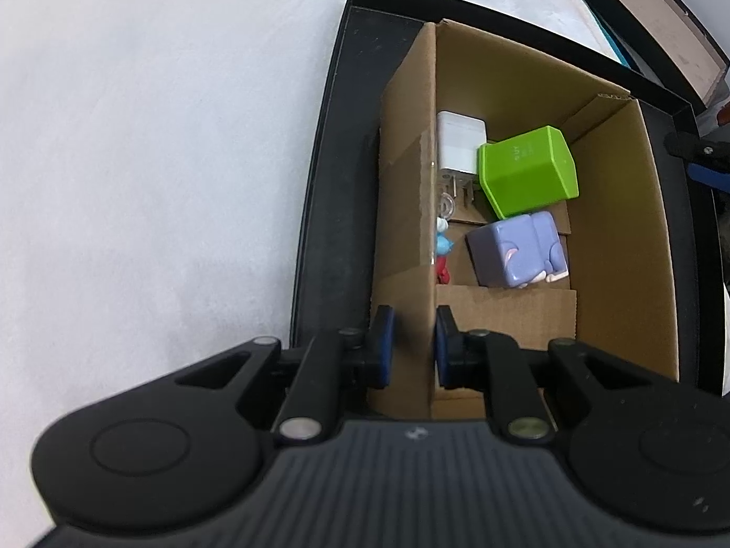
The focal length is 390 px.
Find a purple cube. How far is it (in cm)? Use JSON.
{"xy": [517, 250], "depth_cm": 21.9}
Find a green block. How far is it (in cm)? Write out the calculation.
Pixel: (527, 171)
Opposite edges: (515, 136), (538, 209)
Size in pixels = sqrt((538 - 515)^2 + (209 - 136)^2) = 77 px
True size ≈ 4.7 cm
Distance from the camera = focal length * true size / size in pixels = 390 * 4.7 / 77 = 23.8 cm
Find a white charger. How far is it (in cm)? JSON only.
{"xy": [460, 150], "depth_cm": 25.1}
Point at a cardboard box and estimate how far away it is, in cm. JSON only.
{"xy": [619, 239], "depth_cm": 23.5}
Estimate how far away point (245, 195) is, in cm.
22.8
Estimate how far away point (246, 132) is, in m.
0.239
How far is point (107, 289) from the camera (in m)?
0.180
